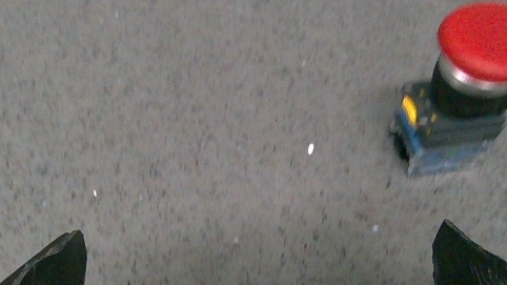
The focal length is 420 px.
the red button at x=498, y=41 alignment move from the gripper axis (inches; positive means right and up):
(+3.5, +1.1)
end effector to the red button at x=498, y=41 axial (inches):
2.6
